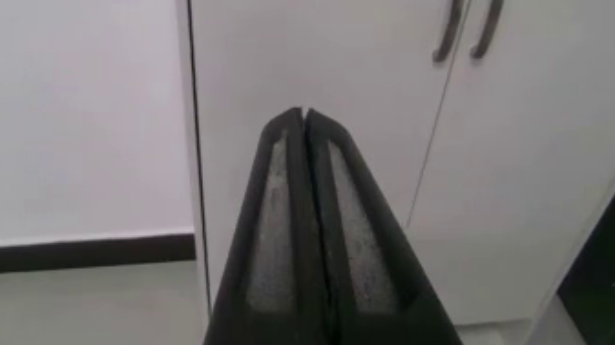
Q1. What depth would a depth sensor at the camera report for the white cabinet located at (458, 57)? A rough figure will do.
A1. approx. 564 mm

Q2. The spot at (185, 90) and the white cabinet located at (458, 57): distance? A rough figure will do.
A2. approx. 252 mm

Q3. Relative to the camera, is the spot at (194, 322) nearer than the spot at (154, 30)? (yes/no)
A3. no

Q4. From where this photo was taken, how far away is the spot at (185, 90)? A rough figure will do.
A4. approx. 511 mm

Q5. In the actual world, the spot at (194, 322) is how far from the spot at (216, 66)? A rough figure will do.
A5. approx. 641 mm

